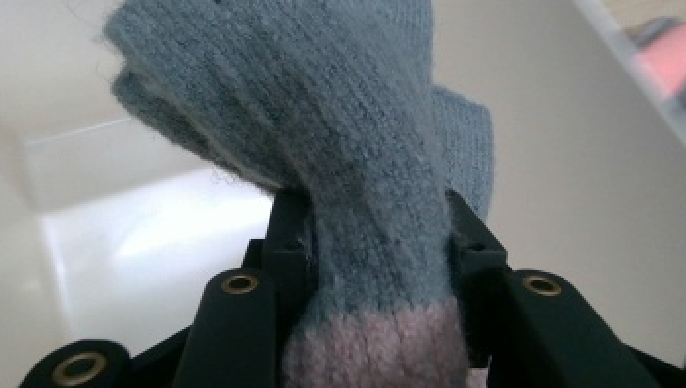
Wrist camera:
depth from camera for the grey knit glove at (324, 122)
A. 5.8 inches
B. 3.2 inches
B.
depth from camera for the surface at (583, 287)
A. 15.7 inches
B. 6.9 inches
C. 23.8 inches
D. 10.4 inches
D.
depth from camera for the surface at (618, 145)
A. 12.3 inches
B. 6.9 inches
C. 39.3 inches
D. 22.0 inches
A.
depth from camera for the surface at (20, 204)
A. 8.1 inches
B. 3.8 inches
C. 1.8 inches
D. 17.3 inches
A.
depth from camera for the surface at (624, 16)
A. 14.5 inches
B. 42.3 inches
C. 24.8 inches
A.
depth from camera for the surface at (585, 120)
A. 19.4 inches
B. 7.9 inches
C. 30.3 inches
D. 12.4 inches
D.
